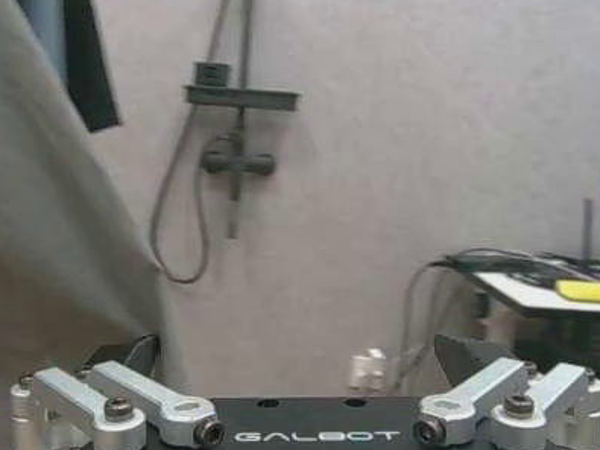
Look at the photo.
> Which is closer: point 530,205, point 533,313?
point 533,313
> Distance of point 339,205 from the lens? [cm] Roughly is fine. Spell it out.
one hundred sixty-one centimetres
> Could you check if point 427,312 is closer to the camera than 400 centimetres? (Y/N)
Y
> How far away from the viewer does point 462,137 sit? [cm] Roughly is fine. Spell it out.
one hundred sixty centimetres
